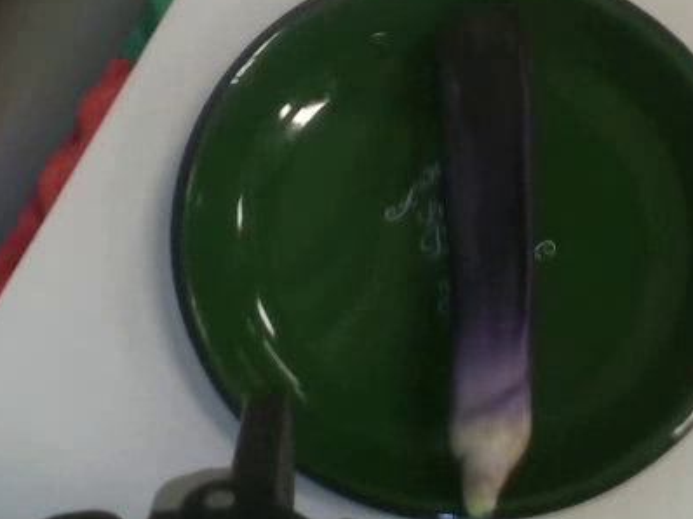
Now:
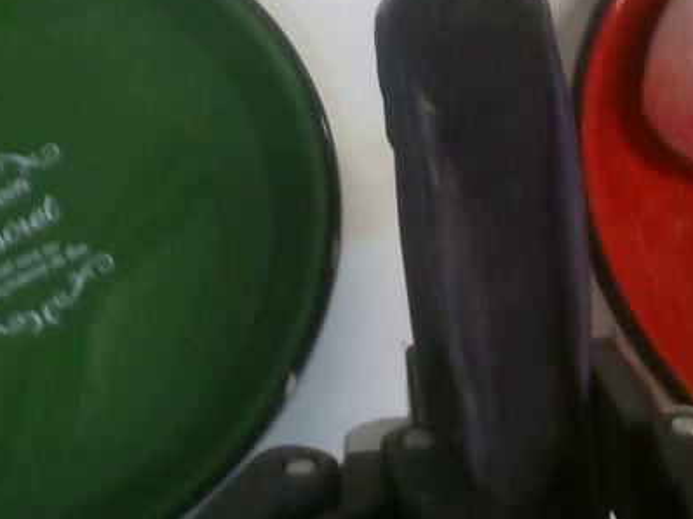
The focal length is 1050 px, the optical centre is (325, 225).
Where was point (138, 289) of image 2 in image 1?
[575, 263]
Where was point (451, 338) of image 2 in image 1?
out of view
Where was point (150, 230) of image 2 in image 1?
[580, 216]
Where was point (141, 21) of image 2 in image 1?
[563, 46]
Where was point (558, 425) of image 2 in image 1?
out of view
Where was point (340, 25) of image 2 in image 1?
out of view
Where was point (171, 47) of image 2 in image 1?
[588, 67]
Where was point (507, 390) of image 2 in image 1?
out of view
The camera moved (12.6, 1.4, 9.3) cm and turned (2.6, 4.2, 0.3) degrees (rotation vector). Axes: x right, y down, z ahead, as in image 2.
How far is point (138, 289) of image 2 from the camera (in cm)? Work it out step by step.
Same point in image 1: (575, 263)
Lens distortion: small
Corrected for the turn = (575, 263) rotated by (-2.6, -4.2, -0.3) degrees = (496, 309)
Disparity in x = 496 - 138 = 358 px
Pixels from centre = 496 - 325 = 171 px
Depth = (focal length * move right - pixels from centre * move ahead) / disparity = (1050 * 12.6 - 171 * 9.3) / 358 = (13230 - 1590.3) / 358 = 11639.7 / 358 = 32.5 cm
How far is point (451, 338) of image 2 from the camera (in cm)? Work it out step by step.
Same point in image 1: out of view, so can't triangulate
Depth ≈ 16.0 cm
